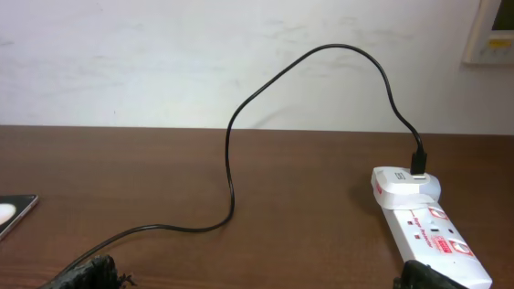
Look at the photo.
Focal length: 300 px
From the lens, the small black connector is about 0.344 m away.
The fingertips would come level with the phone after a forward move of 0.250 m.
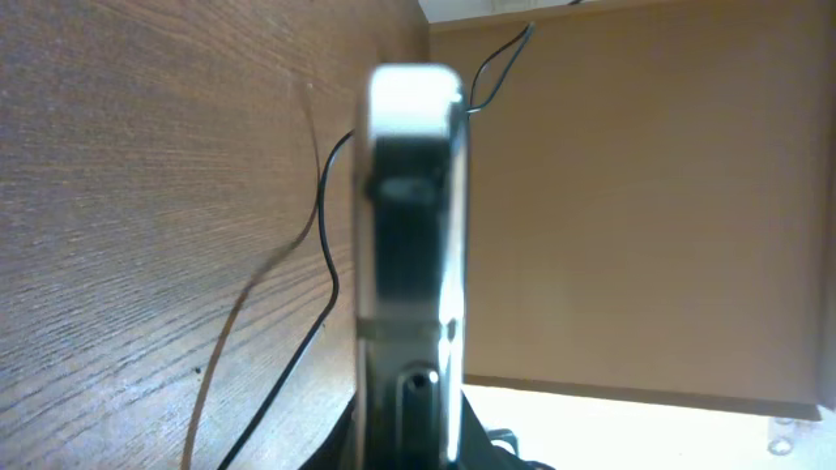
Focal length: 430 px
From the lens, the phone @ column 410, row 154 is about 0.055 m away.
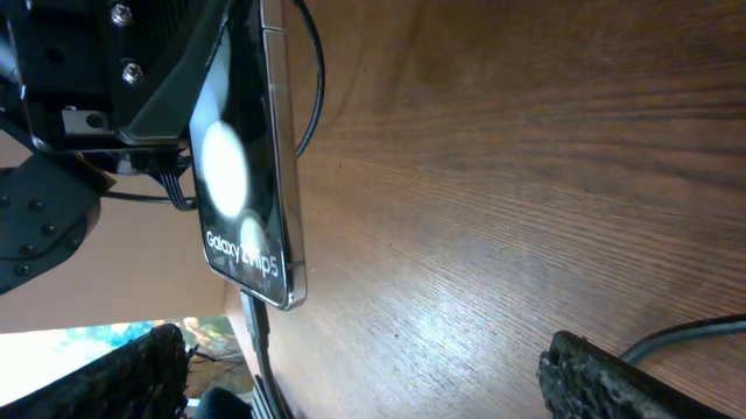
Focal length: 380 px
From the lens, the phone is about 0.122 m away.
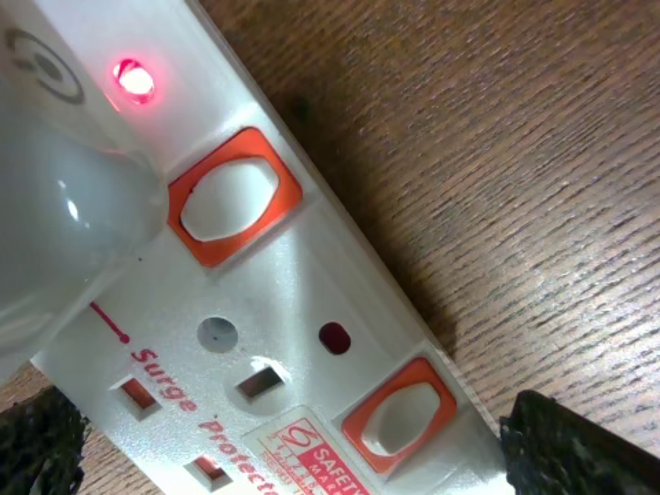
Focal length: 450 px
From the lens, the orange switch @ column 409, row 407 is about 0.087 m away.
